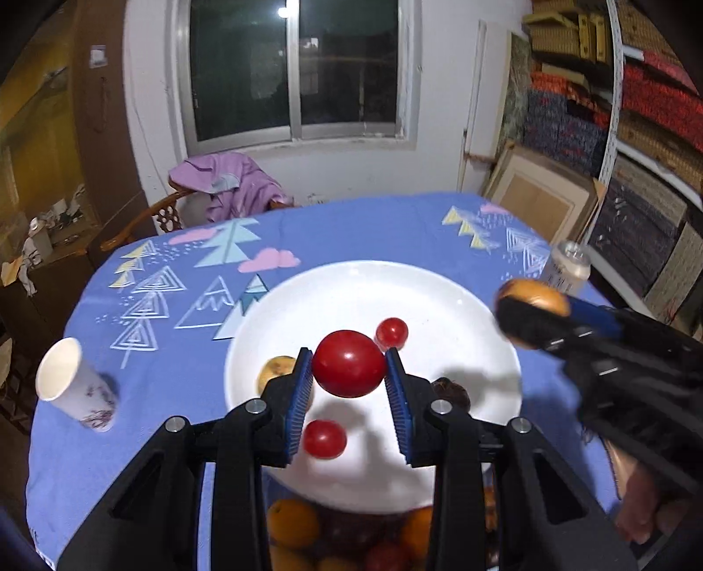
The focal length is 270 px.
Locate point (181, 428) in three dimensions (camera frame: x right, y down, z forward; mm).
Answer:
(-51, 42, 63)

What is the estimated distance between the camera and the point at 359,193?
133.1 centimetres

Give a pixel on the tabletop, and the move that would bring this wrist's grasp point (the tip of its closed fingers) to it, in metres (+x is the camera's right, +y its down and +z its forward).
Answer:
(351, 229), offset (0.007, -0.134, 0.305)

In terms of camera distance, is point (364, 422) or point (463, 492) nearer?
point (463, 492)

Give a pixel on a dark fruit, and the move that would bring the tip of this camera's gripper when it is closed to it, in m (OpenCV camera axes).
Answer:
[452, 390], offset (0.085, 0.046, 0.065)

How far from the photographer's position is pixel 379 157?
1222mm

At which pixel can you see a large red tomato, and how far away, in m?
[349, 363], 0.110 m

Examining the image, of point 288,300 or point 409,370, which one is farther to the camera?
point 288,300

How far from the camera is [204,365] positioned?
0.243 meters

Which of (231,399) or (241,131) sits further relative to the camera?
(241,131)

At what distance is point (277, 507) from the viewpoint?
0.125 metres

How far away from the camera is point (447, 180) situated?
4.472ft

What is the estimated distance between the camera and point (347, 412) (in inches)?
8.16

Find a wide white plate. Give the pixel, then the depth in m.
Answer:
(439, 302), 0.290 m

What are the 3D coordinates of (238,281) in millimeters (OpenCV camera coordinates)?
(-146, -11, 341)

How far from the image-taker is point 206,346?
0.262 meters

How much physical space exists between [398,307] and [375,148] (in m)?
1.145

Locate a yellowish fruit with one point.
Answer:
(275,369)

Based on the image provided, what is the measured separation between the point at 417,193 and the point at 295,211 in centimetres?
110.1

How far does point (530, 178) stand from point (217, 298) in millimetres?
1397

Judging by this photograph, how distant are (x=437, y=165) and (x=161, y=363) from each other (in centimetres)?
147.1

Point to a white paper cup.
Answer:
(73, 384)

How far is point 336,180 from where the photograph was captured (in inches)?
49.68
